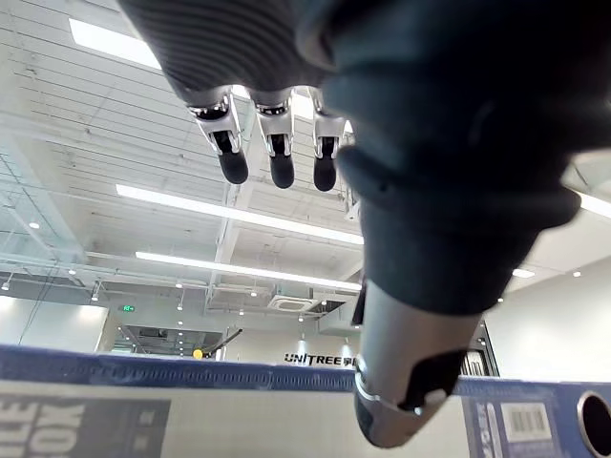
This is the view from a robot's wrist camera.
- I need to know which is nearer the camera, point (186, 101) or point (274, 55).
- point (274, 55)
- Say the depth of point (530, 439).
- approximately 17.1 centimetres
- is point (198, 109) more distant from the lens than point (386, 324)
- yep
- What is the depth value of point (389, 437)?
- approximately 8.4 centimetres
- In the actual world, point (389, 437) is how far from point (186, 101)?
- approximately 12.4 centimetres
